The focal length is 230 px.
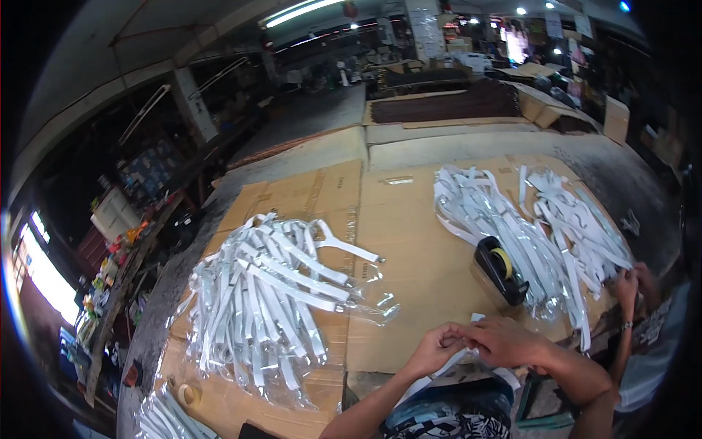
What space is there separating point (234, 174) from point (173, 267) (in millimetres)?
885

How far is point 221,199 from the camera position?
1.281 metres

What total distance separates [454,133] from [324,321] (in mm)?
1165

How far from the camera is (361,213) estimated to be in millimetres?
836

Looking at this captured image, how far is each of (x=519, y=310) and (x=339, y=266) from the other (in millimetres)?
525

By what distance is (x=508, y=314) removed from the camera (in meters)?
0.416

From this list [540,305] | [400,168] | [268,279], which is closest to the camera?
[540,305]

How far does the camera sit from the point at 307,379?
43.2 cm

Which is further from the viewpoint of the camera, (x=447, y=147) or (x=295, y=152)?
(x=295, y=152)

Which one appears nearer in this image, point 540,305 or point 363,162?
point 540,305

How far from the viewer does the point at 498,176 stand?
2.518 ft

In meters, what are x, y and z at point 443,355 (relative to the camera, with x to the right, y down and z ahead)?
(0.142, 0.214, 0.298)

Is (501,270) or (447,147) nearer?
(501,270)

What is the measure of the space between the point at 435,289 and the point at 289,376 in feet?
1.425

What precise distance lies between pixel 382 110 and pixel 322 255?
129.5 centimetres

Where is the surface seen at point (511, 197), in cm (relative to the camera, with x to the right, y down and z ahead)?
(58.0, -9.5, 68.4)

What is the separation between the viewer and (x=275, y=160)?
1.488 meters

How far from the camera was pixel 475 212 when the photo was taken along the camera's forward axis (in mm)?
641

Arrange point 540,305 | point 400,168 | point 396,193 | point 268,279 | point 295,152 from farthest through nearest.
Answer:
point 295,152, point 400,168, point 396,193, point 268,279, point 540,305

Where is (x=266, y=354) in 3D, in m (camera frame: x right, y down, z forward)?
(-0.233, 0.343, 0.484)

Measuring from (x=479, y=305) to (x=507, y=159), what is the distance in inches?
29.95

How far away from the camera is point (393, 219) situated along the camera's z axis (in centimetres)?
76.4

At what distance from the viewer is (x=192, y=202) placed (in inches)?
65.69
